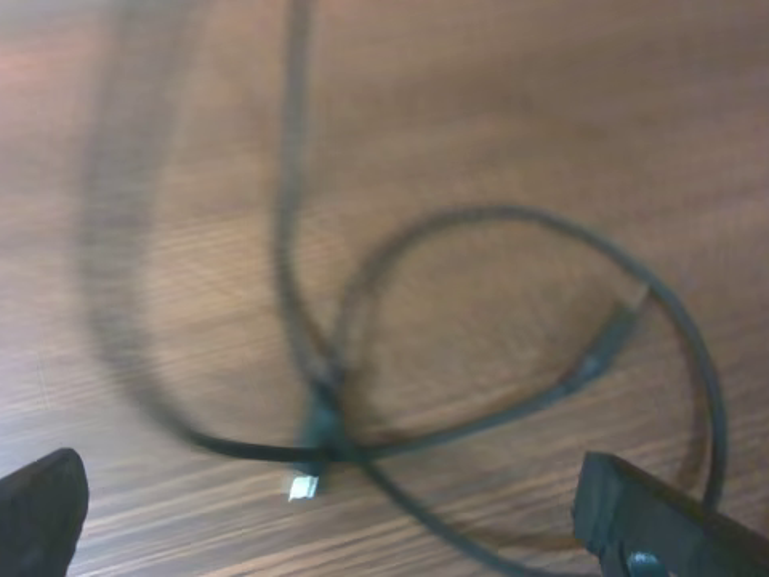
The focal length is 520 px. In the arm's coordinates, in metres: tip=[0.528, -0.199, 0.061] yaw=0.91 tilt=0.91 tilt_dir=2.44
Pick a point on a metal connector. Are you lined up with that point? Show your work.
Metal connector: at (303, 483)
Where the gripper would land, going straight down: (325, 508)
Offset right in the image ≈ -0.007 m
Offset up in the image ≈ 0.007 m
Image right, in the arm's axes = (cos(yaw), sin(yaw)) = (cos(0.91), sin(0.91)) = (0.614, 0.790)
Image up, in the arm's axes = (-sin(yaw), cos(yaw)) = (-0.790, 0.614)
Move = offset right × image right + offset up × image up = -0.007 × (0.614, 0.790) + 0.007 × (-0.790, 0.614) = (-0.010, -0.001) m
Goal = tip + move = (0.528, -0.199) + (-0.010, -0.001) = (0.518, -0.200) m
Length of the move = √((-0.010)² + (-0.001)²) = 0.010 m
Lined up (within 0.02 m)? 0.010 < 0.02, so yes
